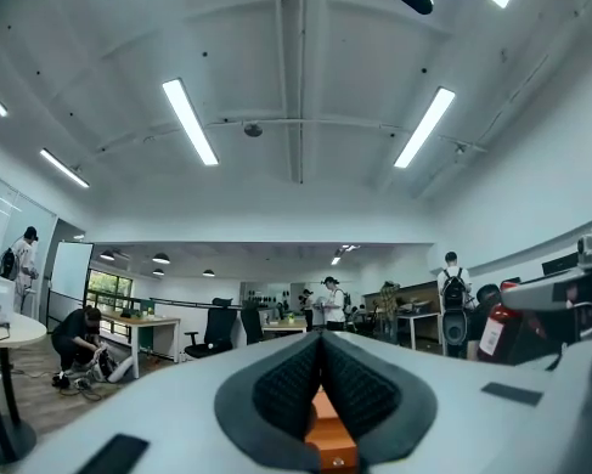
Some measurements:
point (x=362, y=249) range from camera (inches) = 219.2
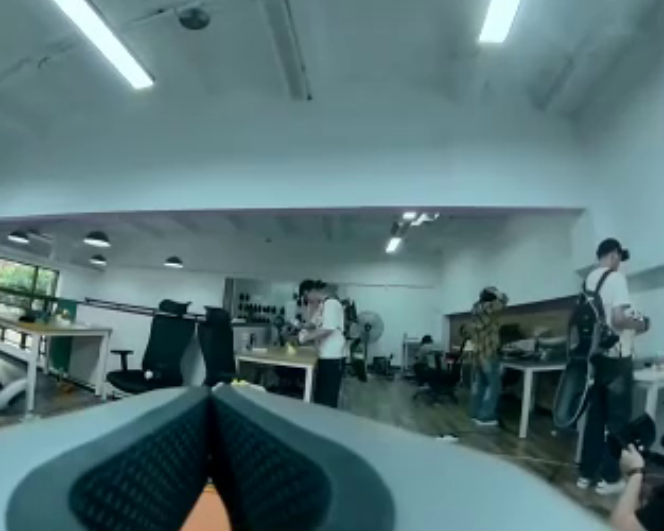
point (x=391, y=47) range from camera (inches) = 105.5
